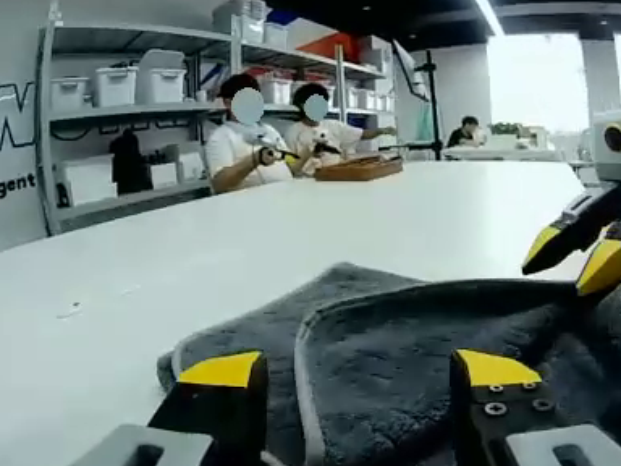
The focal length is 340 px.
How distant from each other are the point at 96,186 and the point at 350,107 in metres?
3.167

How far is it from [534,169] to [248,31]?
2.571 meters

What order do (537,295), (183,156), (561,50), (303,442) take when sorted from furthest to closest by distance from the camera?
(561,50)
(183,156)
(537,295)
(303,442)

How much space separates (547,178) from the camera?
3.183 feet

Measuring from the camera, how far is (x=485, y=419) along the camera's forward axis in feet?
0.208

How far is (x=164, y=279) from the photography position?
1.493ft

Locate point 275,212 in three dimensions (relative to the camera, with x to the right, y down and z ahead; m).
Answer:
(-0.086, -0.049, 0.847)

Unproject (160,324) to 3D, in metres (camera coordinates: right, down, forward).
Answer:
(-0.158, 0.097, 0.328)

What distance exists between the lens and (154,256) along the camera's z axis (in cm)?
56.6

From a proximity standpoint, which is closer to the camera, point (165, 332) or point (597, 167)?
point (597, 167)

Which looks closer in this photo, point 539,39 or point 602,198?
point 602,198

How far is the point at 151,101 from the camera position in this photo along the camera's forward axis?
80.21 inches

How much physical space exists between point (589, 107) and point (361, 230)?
5887 millimetres

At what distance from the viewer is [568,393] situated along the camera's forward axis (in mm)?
147

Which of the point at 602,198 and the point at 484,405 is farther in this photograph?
the point at 602,198

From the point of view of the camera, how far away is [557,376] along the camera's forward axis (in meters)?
0.164

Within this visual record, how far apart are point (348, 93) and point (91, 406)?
14.279ft

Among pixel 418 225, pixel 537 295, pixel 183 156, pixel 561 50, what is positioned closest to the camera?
pixel 537 295

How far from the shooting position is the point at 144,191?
216.0 cm

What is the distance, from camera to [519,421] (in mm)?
60

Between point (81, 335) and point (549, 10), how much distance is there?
5.997m

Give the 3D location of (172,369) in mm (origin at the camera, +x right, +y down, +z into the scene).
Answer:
(-104, 101, 225)

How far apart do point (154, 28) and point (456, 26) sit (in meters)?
5.332
